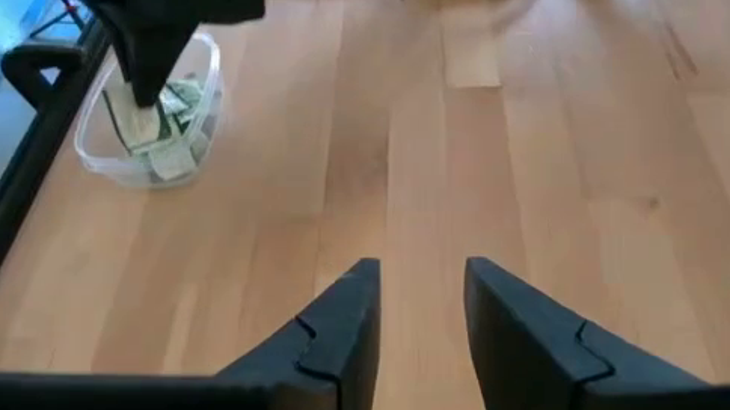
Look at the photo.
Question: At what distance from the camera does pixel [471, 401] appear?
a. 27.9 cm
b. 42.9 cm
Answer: a

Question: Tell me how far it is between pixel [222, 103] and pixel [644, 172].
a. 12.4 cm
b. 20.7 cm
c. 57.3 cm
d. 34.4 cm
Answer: d

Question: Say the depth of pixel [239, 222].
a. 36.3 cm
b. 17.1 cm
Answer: a

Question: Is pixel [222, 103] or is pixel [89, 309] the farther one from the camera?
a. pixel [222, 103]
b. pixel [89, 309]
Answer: a

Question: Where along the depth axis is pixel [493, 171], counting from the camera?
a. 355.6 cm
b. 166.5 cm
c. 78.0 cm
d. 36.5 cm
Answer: d

